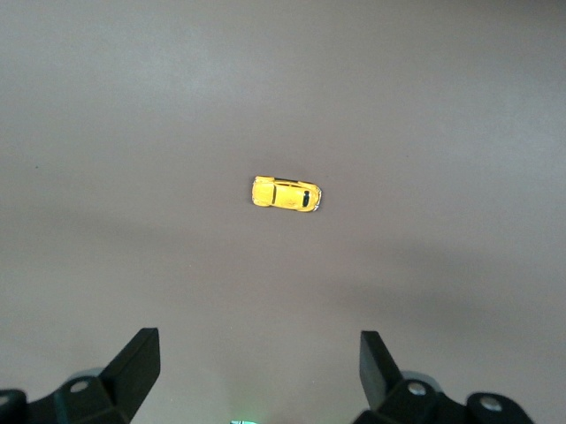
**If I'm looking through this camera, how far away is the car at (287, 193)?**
Estimated at 0.525 metres.

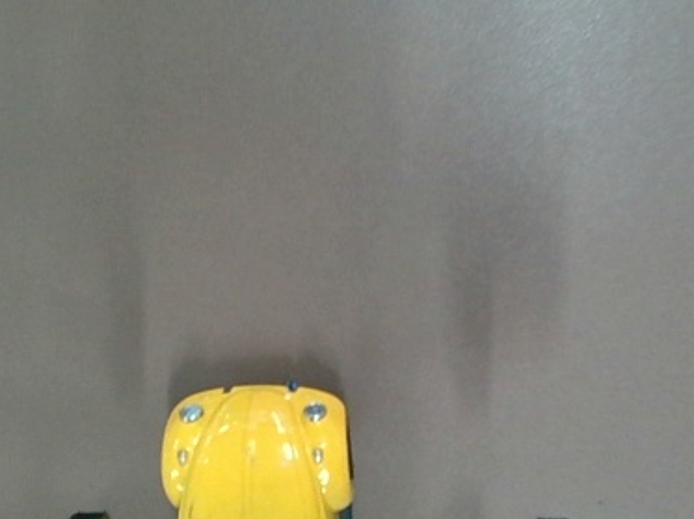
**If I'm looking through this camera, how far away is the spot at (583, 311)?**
Estimated at 0.188 metres.

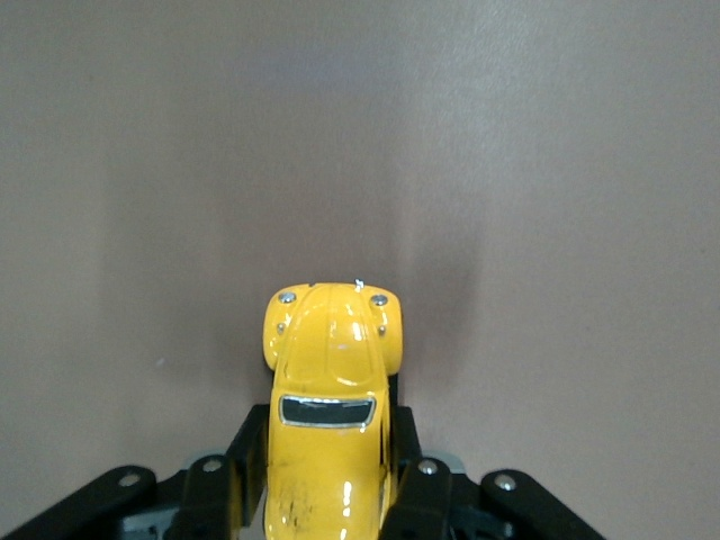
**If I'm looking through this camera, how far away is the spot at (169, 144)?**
Estimated at 0.160 metres.

